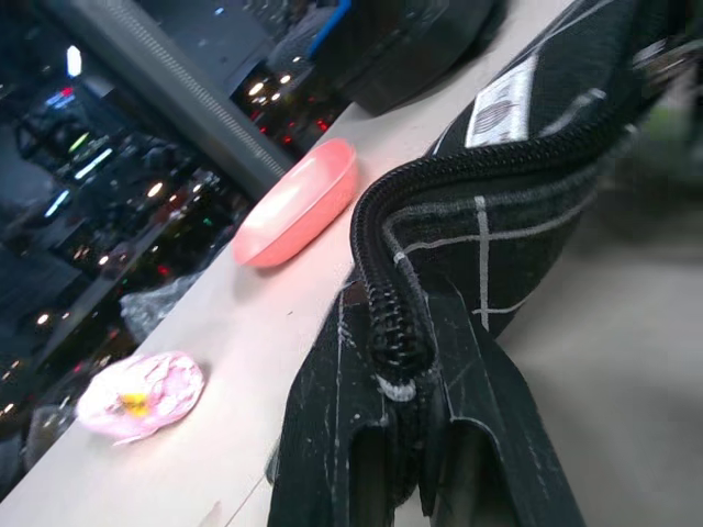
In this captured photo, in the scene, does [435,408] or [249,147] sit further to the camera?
[249,147]

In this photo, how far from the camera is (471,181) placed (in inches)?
3.49

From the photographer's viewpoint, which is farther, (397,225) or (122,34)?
(122,34)

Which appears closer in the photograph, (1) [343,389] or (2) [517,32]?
(1) [343,389]

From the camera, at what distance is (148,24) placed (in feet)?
2.163

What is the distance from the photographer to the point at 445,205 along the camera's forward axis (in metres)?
0.090

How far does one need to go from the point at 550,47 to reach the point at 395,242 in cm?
8.3

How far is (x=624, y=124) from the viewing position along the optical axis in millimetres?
93

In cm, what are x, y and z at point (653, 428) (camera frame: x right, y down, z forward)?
(7.4, 4.0, 11.1)

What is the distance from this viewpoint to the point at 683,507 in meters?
0.096

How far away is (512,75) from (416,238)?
0.239 feet

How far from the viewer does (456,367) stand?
2.45 inches

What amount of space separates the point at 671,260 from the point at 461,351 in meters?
0.113

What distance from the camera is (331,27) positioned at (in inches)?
17.05

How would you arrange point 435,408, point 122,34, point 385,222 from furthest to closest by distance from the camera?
point 122,34
point 385,222
point 435,408

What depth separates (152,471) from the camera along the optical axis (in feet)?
0.982

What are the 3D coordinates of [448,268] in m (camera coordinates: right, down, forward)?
(0.022, 0.000, 0.104)

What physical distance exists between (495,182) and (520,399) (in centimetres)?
4.7

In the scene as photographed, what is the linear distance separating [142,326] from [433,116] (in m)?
0.688

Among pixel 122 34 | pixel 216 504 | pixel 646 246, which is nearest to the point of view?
pixel 646 246

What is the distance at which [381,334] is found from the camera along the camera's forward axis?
6.5 centimetres

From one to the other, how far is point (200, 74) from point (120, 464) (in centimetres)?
60.3

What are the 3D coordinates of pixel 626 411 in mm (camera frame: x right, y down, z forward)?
(72, 38, 117)
